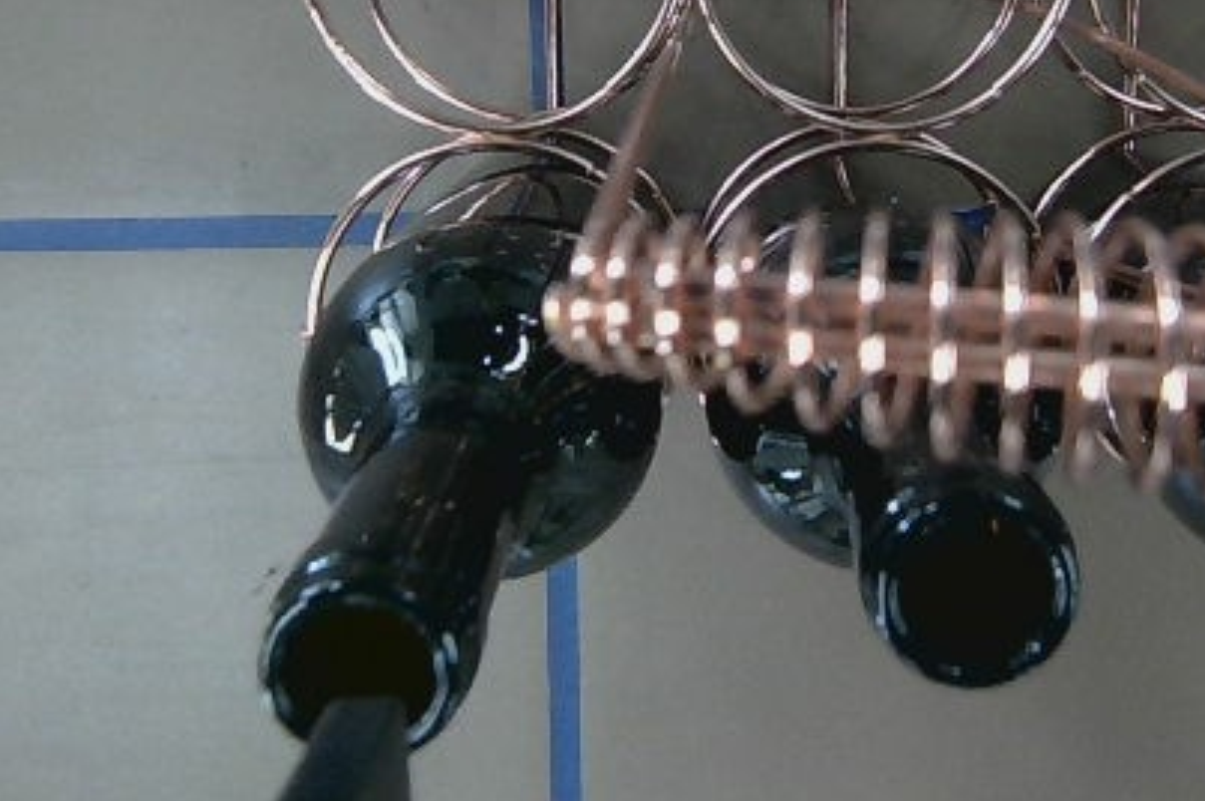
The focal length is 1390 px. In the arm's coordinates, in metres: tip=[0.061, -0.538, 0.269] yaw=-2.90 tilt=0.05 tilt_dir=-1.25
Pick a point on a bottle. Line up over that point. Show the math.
Bottle: at (482, 506)
Spot straight below the gripper: (785, 482)
Gap right in the image ~ -0.047 m
Gap up in the image ~ 0.013 m
Image right, in the arm's axes = (cos(yaw), sin(yaw)) = (cos(-2.90), sin(-2.90)) = (-0.971, -0.239)
Image up, in the arm's axes = (-sin(yaw), cos(yaw)) = (0.239, -0.971)
Move = gap right * image right + gap up * image up = -0.047 * (-0.971, -0.239) + 0.013 * (0.239, -0.971) = (0.049, -0.001) m
Target = tip + move = (0.061, -0.538) + (0.049, -0.001) = (0.110, -0.539) m
Distance to move = sqrt(0.049**2 + (-0.001)**2) = 0.049 m
Already lined up (within 0.02 m)? 0.049 >= 0.02, so no
